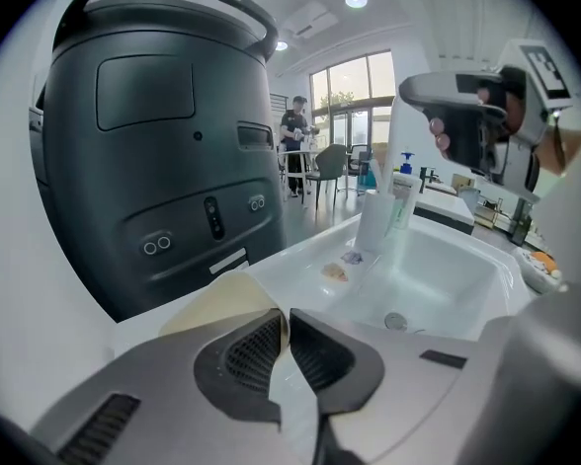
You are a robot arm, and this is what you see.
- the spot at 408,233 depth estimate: 352 millimeters
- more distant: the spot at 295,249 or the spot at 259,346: The spot at 295,249
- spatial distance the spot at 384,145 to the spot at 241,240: 360 millimeters
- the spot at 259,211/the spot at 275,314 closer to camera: The spot at 275,314
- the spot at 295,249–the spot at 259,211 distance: 172 millimeters
